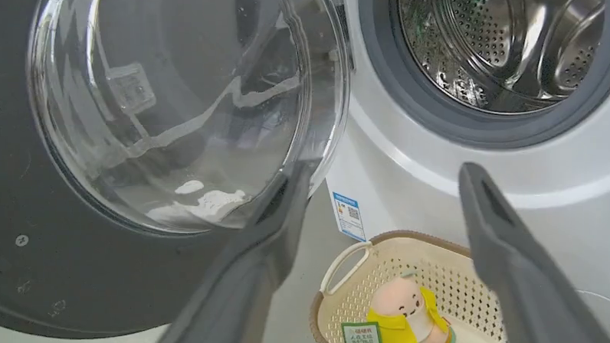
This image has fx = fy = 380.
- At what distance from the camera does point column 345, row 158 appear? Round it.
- About 27 inches
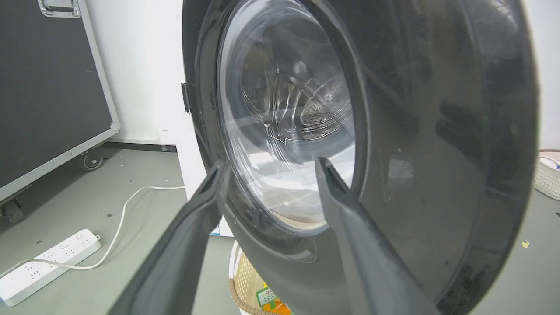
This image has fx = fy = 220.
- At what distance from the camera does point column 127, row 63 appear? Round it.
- About 39 inches
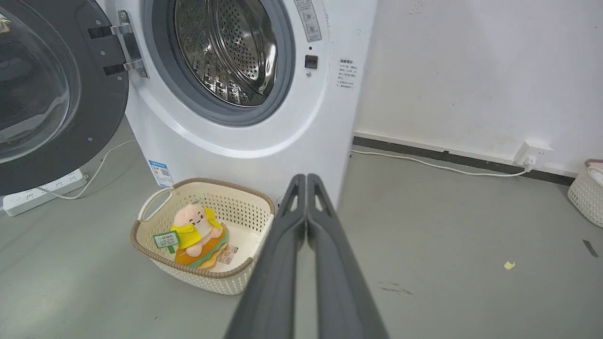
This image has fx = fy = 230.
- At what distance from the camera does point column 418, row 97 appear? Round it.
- About 35 inches
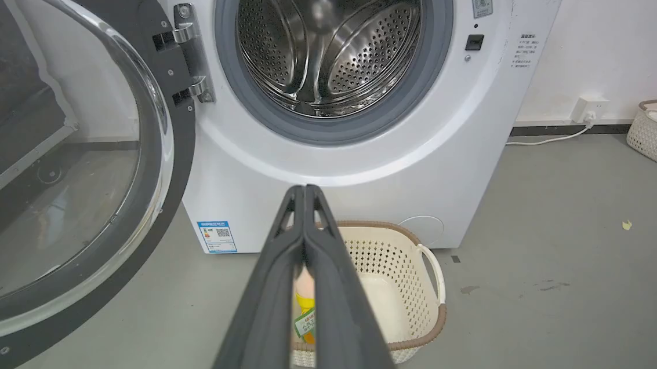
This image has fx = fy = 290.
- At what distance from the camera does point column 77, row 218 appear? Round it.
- About 12 inches
